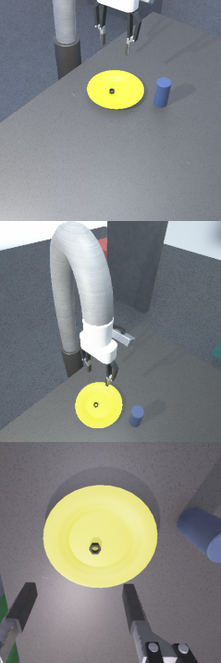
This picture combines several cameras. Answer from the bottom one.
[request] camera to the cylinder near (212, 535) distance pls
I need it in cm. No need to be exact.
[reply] 18 centimetres
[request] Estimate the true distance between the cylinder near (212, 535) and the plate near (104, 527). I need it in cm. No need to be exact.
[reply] 13 centimetres
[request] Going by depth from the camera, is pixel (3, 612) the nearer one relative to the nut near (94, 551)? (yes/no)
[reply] No
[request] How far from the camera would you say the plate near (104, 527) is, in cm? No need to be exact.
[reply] 24 centimetres
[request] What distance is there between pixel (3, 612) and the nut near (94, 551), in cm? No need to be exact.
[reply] 146 centimetres
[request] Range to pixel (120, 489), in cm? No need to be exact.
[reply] 21 centimetres
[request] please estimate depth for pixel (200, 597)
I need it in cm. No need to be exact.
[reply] 33 centimetres
